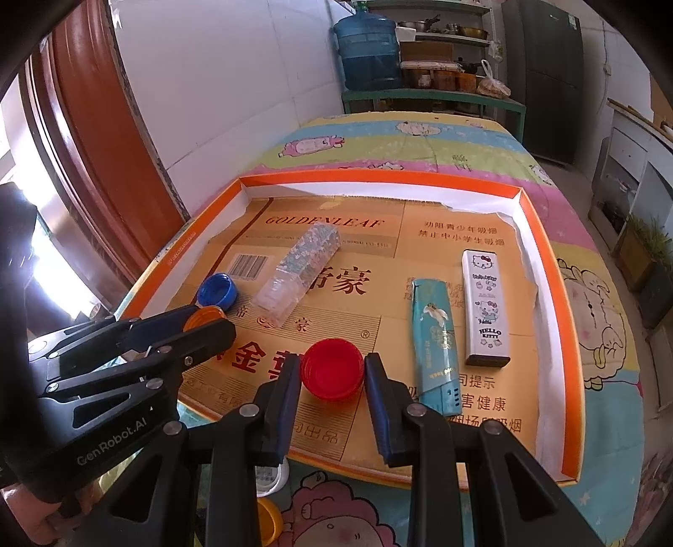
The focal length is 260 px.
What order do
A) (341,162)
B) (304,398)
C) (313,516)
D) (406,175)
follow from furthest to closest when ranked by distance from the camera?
(341,162)
(406,175)
(304,398)
(313,516)

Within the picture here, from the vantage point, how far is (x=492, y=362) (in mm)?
118

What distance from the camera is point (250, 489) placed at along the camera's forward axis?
0.162 feet

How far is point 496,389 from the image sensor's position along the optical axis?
0.372 ft

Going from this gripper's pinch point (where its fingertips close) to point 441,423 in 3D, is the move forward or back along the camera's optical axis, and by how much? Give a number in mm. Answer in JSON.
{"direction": "back", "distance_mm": 59}

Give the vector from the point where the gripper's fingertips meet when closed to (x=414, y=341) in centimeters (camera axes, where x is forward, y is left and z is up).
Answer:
(1.2, -4.4, 1.0)

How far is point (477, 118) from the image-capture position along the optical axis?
455 millimetres

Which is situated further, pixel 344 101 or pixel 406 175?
pixel 344 101

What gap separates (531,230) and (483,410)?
0.144 m

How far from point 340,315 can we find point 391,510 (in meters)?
0.116

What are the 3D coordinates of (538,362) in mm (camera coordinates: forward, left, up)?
(115, -122, -41)

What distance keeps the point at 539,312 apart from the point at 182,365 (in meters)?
0.211

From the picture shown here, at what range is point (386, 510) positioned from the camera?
8.6 cm

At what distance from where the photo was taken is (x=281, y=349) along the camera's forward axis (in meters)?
0.153

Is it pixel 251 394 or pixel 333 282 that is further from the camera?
pixel 333 282

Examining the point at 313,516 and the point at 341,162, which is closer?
the point at 313,516

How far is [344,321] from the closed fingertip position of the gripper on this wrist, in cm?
3.5

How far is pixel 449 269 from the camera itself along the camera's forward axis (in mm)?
167

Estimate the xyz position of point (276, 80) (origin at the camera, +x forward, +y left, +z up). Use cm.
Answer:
(43.7, 13.4, 49.4)

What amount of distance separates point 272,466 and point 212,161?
413 mm

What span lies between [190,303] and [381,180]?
20.3cm

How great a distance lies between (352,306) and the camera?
0.533ft

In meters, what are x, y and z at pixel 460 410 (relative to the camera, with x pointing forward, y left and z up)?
(0.104, -0.060, -0.055)

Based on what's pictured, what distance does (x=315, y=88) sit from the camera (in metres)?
0.633

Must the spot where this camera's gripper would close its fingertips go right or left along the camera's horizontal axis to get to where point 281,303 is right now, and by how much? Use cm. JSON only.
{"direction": "left", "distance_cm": 3.4}

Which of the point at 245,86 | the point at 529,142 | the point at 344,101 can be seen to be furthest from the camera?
the point at 529,142

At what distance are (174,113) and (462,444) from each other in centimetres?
43.0
